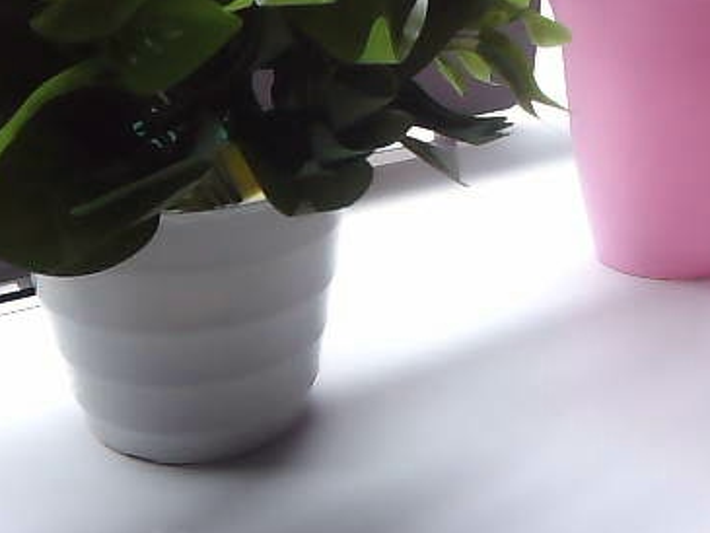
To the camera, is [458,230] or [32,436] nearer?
[32,436]

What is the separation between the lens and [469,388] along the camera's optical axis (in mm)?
471

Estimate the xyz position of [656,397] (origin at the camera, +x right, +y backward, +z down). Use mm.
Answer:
(153, -461, 67)

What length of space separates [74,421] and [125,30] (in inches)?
10.70

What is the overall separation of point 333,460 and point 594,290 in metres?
0.238

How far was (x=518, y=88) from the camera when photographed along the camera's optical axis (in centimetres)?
35.6

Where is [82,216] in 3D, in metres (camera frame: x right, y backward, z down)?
(-0.082, -0.261, -0.015)

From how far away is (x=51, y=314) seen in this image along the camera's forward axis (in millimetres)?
390

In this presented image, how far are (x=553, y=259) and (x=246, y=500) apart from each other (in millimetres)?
315

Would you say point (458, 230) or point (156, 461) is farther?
point (458, 230)

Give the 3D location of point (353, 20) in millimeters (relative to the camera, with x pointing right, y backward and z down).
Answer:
(-1, -242, -68)

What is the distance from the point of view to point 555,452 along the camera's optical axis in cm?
41.8

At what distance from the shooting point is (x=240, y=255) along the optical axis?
35.5 centimetres

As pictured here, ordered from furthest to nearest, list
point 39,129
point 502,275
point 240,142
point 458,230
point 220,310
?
point 458,230
point 502,275
point 220,310
point 240,142
point 39,129

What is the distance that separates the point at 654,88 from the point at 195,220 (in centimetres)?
29.7

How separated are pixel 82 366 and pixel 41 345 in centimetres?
14.3

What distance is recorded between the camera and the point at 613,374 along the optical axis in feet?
1.580

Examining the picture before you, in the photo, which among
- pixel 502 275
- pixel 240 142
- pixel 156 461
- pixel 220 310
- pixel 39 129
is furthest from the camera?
pixel 502 275

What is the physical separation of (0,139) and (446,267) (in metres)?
0.409

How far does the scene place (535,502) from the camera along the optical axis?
38.6 centimetres

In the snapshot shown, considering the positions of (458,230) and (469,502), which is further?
(458,230)

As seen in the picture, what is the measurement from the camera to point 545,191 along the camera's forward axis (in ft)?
2.450

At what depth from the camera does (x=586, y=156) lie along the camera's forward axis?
0.567m
